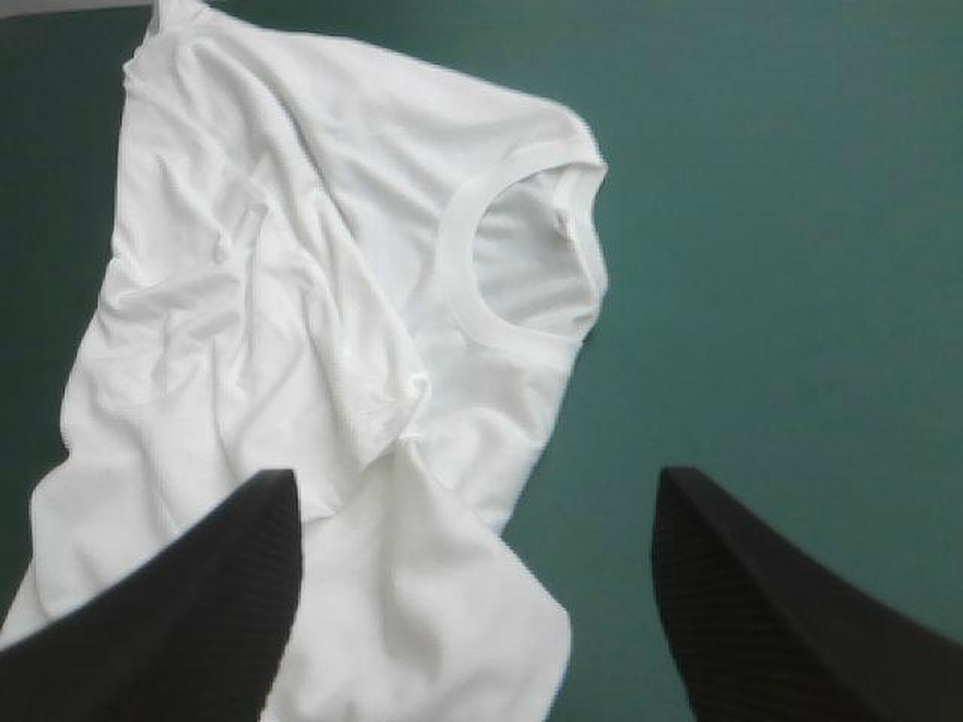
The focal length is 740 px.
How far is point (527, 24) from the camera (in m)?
0.58
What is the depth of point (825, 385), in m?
0.43
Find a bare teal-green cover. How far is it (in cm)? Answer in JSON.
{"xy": [783, 227], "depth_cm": 48.2}
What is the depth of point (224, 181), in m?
0.50
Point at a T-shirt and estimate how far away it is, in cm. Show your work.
Position in the image: (286, 301)
Edge pixels: (88, 329), (551, 430)
Apparent size = sqrt((551 - 88)^2 + (430 - 329)^2) = 474 px
Real size ≈ 28.3 cm
Distance from the camera = focal length * real size / apparent size = 740 * 28.3 / 474 = 44.2 cm
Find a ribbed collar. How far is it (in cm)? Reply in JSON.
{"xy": [456, 256], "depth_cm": 47.4}
